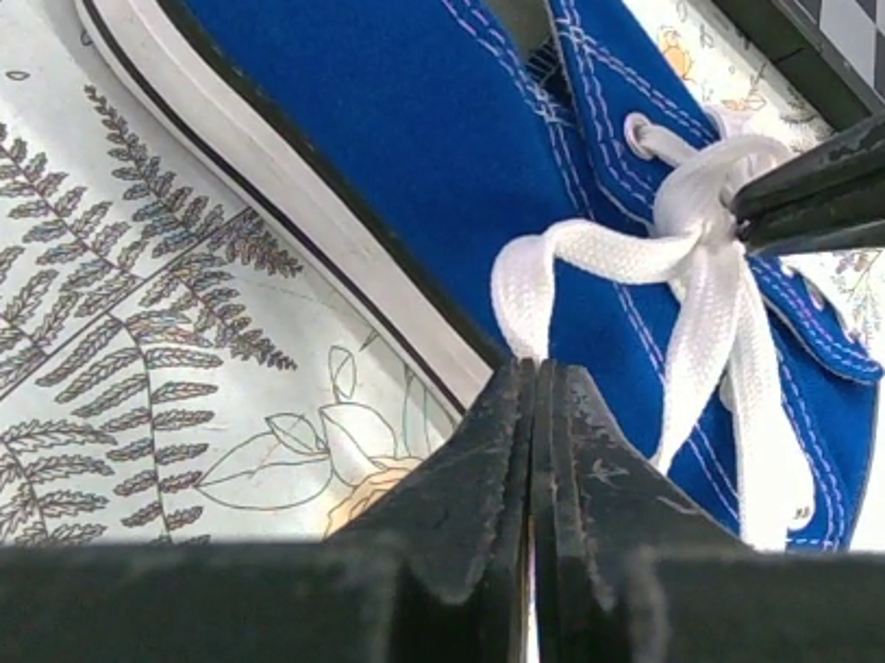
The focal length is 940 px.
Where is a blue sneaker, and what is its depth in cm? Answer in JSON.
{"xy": [353, 9], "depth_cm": 14.7}
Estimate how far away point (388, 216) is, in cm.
16.4
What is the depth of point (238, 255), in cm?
17.4
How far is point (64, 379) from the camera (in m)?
0.147
